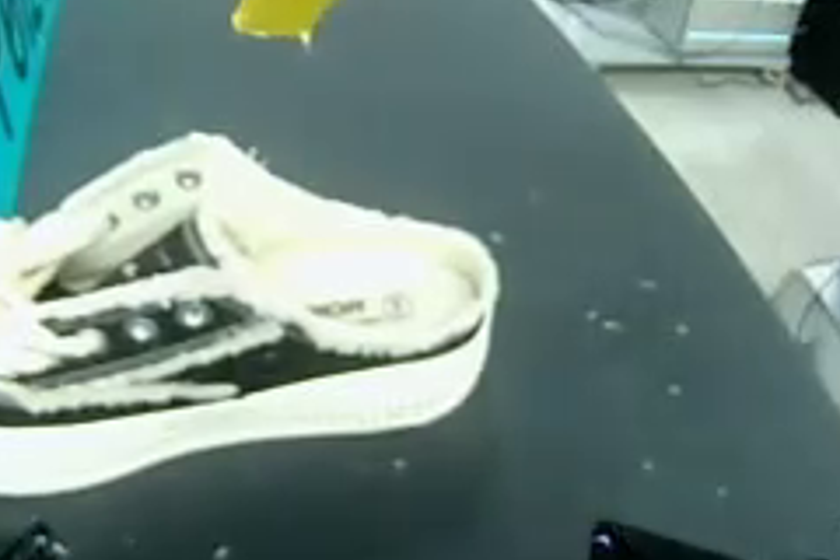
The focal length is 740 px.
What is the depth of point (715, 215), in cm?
147.2
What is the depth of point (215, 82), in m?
0.49
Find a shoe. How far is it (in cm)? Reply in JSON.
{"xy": [201, 302], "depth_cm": 22.8}
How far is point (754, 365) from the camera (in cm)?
30.9
